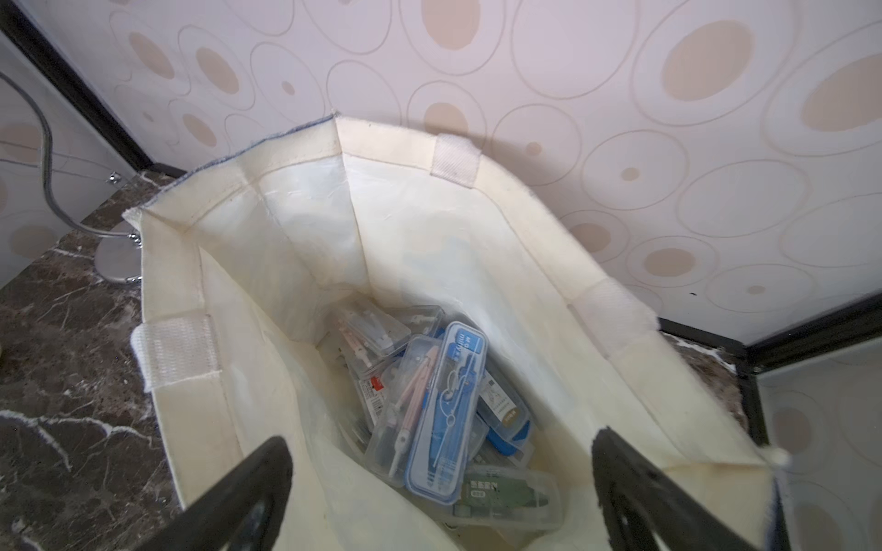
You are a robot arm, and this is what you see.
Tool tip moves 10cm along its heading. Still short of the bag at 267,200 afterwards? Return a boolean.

true

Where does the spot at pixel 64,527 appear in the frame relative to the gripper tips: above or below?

In the frame, the spot at pixel 64,527 is below the gripper tips.

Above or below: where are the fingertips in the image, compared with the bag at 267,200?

In the image, the fingertips are below the bag at 267,200.

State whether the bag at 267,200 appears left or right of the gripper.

Left, I think.

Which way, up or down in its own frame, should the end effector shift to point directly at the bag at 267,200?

It's up.

